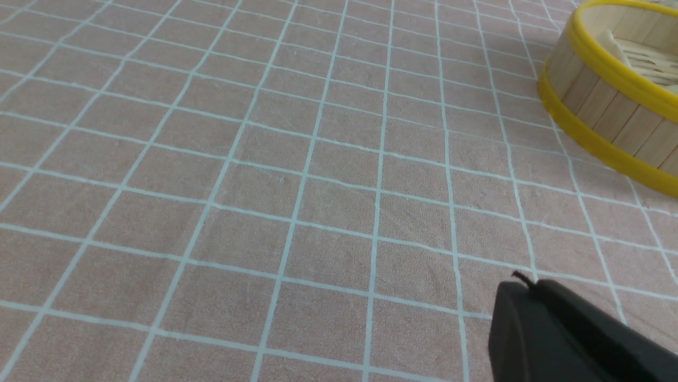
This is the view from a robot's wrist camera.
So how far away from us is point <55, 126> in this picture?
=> I'd estimate 29.3 centimetres.
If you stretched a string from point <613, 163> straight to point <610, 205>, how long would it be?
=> It comes to 5.1 centimetres.
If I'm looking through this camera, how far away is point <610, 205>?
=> Approximately 35.3 centimetres.
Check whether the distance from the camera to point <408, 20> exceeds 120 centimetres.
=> Nope.
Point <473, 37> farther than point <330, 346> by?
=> That's about 29.4 centimetres.
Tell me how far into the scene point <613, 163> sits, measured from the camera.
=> Its depth is about 38.5 centimetres.
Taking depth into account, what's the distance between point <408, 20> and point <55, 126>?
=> It's about 36.3 centimetres.
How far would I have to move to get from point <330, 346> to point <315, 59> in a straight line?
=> Around 27.1 centimetres.
